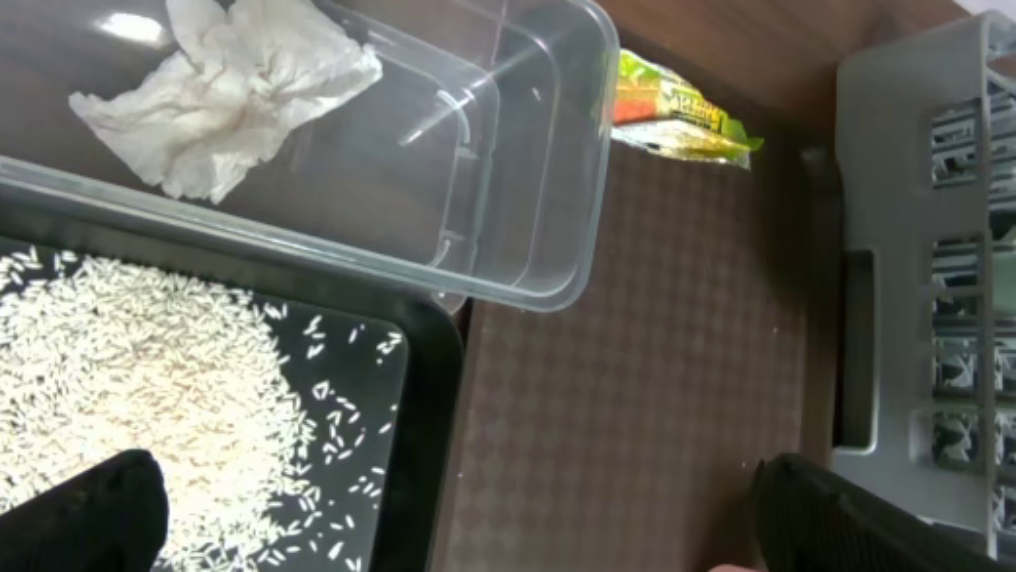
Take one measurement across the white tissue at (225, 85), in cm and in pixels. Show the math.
True size ≈ 10.2 cm
Edges: (137, 174), (308, 3)
Size in the image = √((308 − 137)² + (174 − 3)²) = 242 px
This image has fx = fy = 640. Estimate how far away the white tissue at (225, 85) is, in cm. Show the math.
Distance = focal length × true size ÷ size in the image = 640 × 10.2 ÷ 242 = 27.0 cm
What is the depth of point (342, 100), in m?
0.302
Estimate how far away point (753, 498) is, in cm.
42.6
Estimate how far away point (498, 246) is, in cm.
30.6
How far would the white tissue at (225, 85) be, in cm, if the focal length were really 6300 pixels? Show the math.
Distance = focal length × true size ÷ size in the image = 6300 × 10.2 ÷ 242 = 265.5 cm
